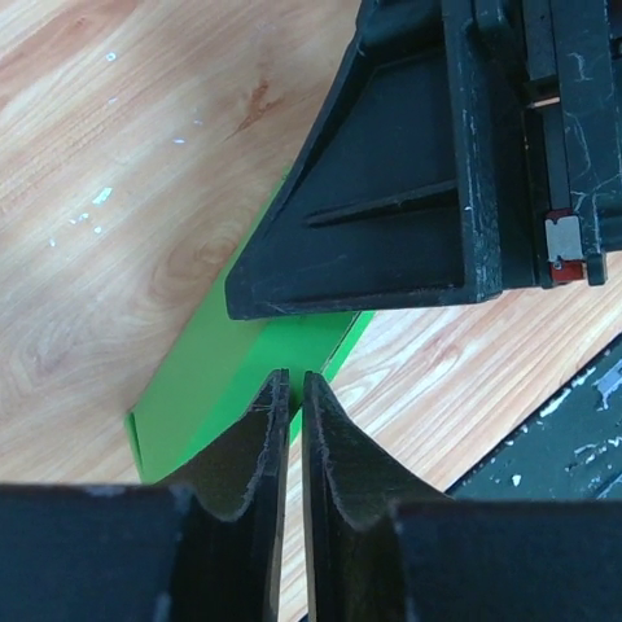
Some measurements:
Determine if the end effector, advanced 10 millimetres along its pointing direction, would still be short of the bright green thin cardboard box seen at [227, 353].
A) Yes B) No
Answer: A
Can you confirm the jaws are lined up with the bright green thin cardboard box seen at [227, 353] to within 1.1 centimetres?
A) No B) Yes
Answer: A
